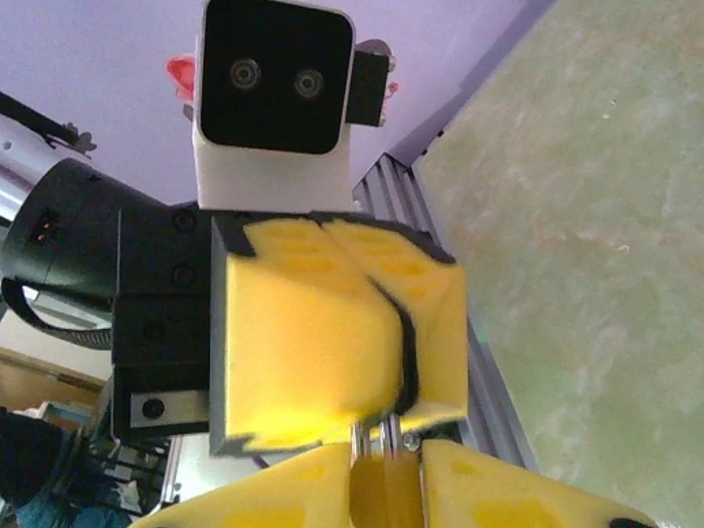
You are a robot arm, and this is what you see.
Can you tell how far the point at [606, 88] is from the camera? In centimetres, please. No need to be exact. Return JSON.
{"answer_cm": 40}
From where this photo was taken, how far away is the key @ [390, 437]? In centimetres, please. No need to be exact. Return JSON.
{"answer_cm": 9}
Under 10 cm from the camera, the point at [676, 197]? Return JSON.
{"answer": false}
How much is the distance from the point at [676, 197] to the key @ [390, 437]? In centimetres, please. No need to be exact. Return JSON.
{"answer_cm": 29}
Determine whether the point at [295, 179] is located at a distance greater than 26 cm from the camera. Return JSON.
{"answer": false}
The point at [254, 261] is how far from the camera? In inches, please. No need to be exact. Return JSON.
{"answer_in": 4}
